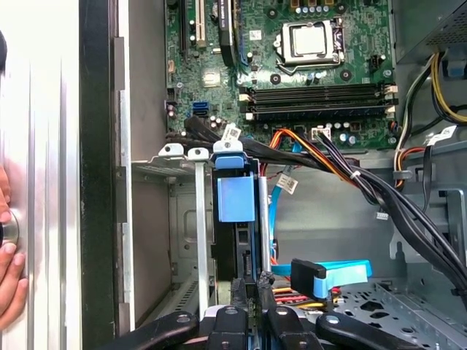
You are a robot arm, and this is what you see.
How far is the blue plastic latch at pixel (236, 191) from me, looking through this camera? Answer in m. Round it. Just the number. Answer: 0.17
Is the blue plastic latch at pixel (236, 191)'s width bigger than 0.01 m? True or false? Answer: True.
